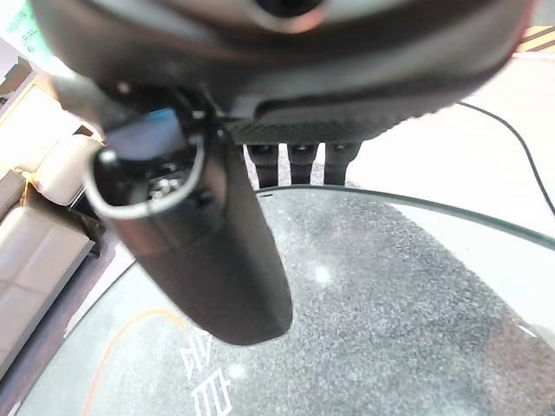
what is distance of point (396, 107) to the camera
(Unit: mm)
55

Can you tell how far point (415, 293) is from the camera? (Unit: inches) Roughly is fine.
5

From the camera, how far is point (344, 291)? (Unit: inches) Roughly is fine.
5

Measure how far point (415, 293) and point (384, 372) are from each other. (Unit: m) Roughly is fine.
0.04

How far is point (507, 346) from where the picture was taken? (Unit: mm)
94

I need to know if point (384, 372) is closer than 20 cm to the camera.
yes

